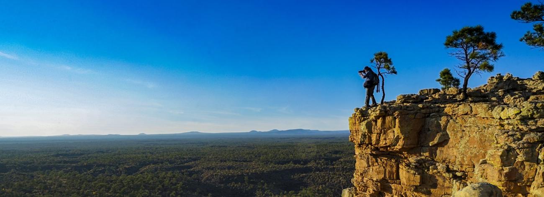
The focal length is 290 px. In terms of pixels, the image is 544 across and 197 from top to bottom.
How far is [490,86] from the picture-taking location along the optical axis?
13625mm

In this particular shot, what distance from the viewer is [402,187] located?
13844 millimetres

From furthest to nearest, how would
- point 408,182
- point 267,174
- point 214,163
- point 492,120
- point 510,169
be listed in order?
point 214,163 > point 267,174 > point 408,182 > point 492,120 > point 510,169

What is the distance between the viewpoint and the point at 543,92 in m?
11.8

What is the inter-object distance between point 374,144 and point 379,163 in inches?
39.9

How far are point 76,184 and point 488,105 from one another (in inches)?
2416

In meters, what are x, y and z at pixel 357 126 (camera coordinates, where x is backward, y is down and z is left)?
(-15.68, 1.54, -4.68)

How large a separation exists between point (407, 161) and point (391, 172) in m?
1.06

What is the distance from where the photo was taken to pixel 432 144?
12.9 m

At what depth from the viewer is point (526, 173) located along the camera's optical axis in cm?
916

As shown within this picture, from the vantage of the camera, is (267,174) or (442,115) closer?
(442,115)

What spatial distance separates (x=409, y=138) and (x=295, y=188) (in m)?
45.0

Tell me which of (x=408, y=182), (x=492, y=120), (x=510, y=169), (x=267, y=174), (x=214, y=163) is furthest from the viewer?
(x=214, y=163)

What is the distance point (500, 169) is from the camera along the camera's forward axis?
9.41 meters

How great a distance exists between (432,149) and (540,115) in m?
4.10

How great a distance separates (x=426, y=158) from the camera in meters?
13.1

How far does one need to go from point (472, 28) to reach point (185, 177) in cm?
5639

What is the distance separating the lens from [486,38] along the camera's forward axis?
15.1m

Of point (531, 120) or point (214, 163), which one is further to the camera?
point (214, 163)

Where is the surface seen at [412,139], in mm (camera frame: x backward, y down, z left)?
(-13461, 1928, -6566)

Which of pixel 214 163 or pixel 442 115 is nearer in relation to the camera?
pixel 442 115

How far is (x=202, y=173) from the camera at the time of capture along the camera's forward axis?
64938 mm

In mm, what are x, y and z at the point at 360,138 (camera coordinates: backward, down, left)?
(-15258, 2118, -4714)
